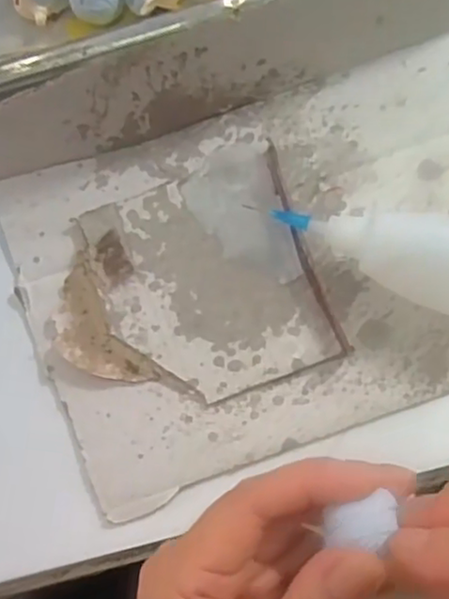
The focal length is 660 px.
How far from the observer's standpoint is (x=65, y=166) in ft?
1.021

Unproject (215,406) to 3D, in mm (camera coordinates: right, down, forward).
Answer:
(-4, 48, 292)

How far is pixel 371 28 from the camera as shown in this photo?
0.291 m

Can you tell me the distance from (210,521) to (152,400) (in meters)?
0.097

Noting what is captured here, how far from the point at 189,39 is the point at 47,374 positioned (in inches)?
6.16

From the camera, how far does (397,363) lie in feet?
0.949

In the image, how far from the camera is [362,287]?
0.296 metres

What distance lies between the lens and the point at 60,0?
0.320 m

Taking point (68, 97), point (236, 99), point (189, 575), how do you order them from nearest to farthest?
1. point (189, 575)
2. point (68, 97)
3. point (236, 99)

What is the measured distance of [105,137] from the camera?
304 mm

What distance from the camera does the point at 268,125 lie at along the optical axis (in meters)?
0.309

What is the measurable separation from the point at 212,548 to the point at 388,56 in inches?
9.09

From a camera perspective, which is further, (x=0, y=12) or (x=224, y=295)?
(x=0, y=12)

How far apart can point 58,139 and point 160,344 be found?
0.329 feet

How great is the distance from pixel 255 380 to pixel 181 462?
0.049 meters

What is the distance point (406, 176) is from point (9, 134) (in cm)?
17.5

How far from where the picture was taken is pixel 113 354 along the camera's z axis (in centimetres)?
29.7

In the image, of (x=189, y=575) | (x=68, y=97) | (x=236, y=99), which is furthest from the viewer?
(x=236, y=99)

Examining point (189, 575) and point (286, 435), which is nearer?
point (189, 575)

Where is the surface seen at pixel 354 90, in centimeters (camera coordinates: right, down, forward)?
(6.0, -9.6, 30.7)

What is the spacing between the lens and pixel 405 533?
0.191 meters

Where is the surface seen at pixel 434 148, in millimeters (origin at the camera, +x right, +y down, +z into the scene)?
(96, -69, 303)

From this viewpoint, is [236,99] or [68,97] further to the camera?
[236,99]
